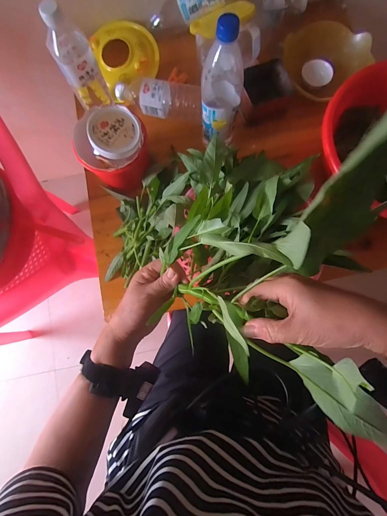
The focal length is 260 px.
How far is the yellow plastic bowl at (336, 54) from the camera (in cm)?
54.1
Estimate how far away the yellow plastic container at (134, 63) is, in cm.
55.8
